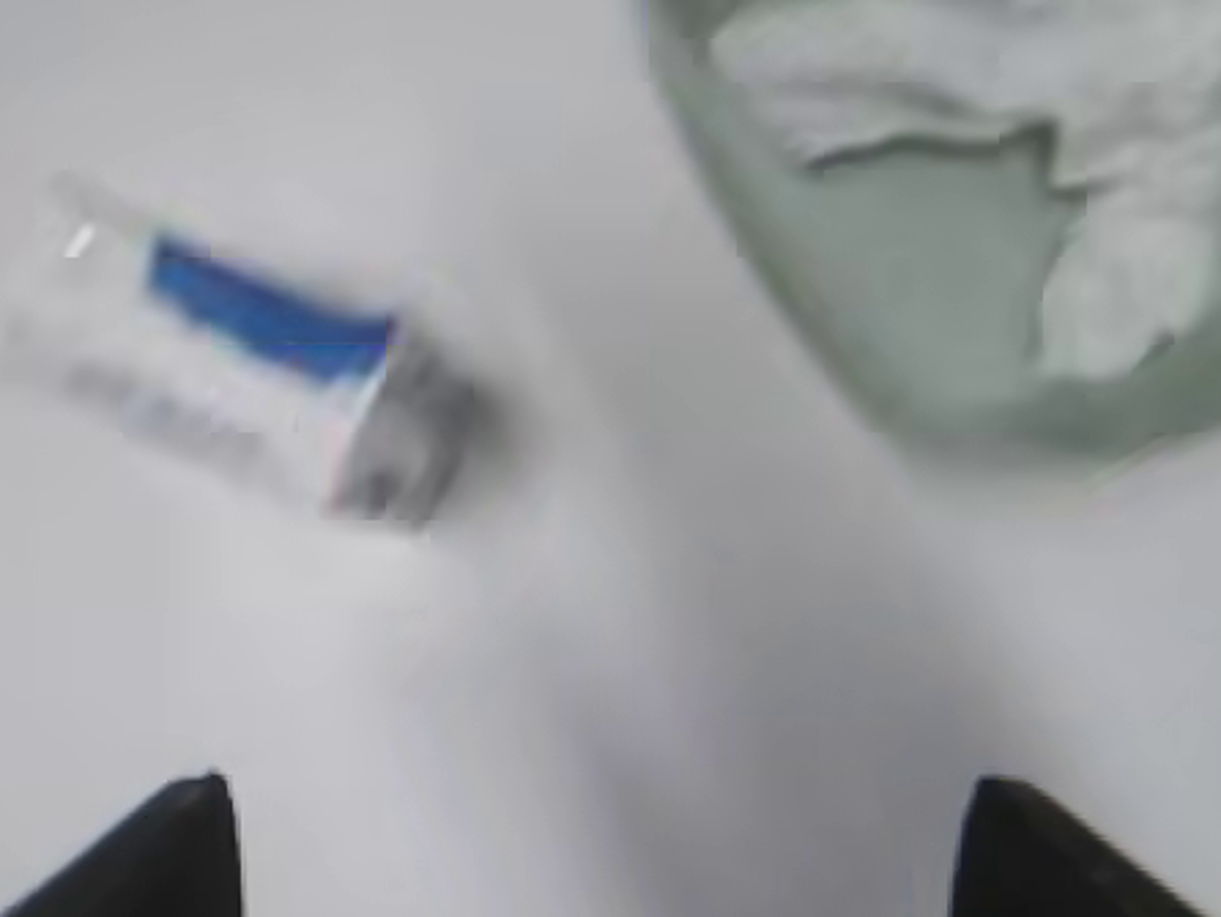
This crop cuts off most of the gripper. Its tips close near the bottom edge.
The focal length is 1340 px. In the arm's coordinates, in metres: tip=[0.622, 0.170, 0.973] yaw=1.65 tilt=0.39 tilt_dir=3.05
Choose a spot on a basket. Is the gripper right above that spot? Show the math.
Basket: at (781, 291)
Where the gripper would land: (512, 664)
Error right in the picture ≈ 0.068 m
Error up in the picture ≈ 0.095 m
Picture right, in the arm's axes = (cos(yaw), sin(yaw)) = (cos(1.65), sin(1.65)) = (-0.079, 0.997)
Picture up, in the arm's axes = (-sin(yaw), cos(yaw)) = (-0.997, -0.079)
Move = error right × picture right + error up × picture up = 0.068 × (-0.079, 0.997) + 0.095 × (-0.997, -0.079) = (-0.100, 0.060) m
Goal = tip + move = (0.622, 0.170) + (-0.100, 0.060) = (0.522, 0.230) m
Length of the move = √((-0.100)² + 0.060²) = 0.117 m
Lined up (within 0.02 m)? 0.117 ≥ 0.02, so no
